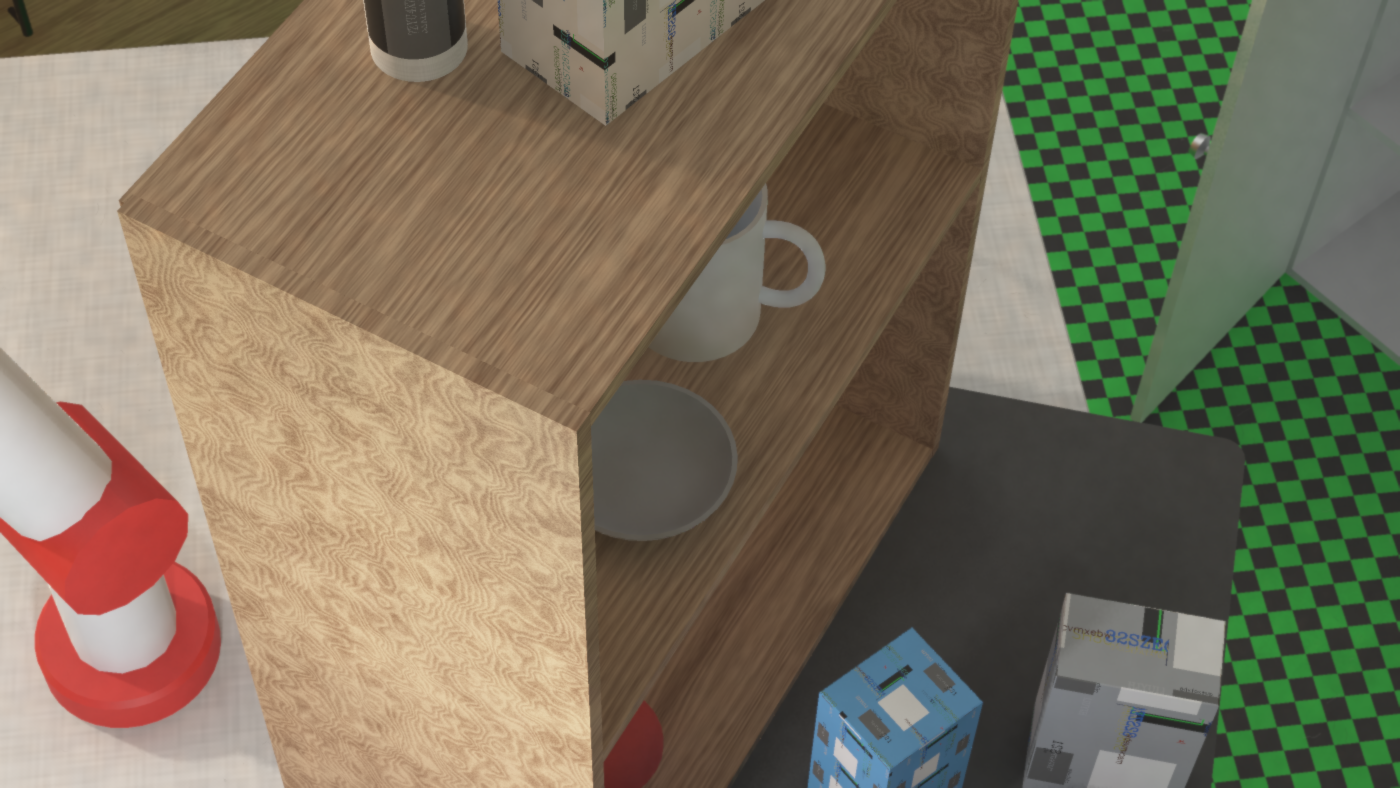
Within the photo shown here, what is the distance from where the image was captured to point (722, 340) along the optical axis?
1.372m

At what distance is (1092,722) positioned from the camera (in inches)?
58.58

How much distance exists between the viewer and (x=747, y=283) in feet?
4.409

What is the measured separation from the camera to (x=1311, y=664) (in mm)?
2618

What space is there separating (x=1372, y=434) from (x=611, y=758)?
5.110 feet

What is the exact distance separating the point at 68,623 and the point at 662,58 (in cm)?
69.2

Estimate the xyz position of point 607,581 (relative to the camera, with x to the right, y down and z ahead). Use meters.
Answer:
(-0.051, 0.104, 1.296)

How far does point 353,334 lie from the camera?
3.308 feet

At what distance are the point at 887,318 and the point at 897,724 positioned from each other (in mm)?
242

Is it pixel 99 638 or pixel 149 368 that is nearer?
pixel 99 638

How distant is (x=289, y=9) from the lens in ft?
8.768

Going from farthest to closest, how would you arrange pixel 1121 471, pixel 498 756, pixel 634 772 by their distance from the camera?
pixel 1121 471 → pixel 634 772 → pixel 498 756

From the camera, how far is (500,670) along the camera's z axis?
1.193 m

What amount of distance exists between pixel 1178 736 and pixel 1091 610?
9.7 centimetres

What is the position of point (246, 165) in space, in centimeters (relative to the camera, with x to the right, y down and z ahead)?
(-20.4, -10.3, 105.3)

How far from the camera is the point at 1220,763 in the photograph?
2545 mm

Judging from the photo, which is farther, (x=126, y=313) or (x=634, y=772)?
(x=126, y=313)
